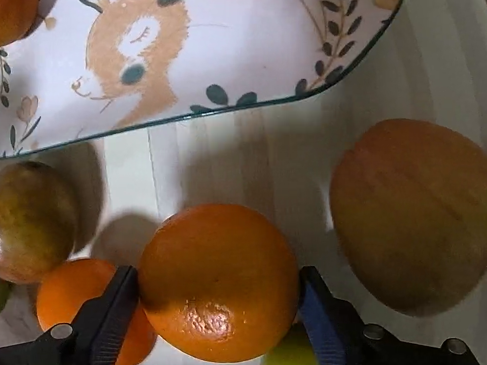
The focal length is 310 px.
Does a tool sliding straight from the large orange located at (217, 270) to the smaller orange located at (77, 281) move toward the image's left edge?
yes
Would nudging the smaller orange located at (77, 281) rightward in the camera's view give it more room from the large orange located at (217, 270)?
no
